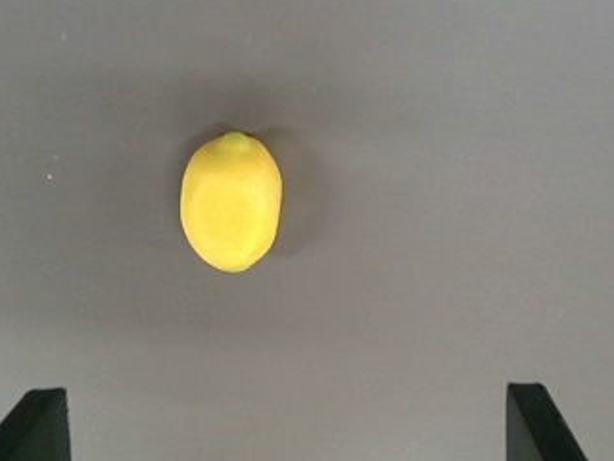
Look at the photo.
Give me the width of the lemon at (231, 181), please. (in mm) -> 60 mm.
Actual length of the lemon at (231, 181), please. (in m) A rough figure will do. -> 0.09 m.
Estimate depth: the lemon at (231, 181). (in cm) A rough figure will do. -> 44 cm.
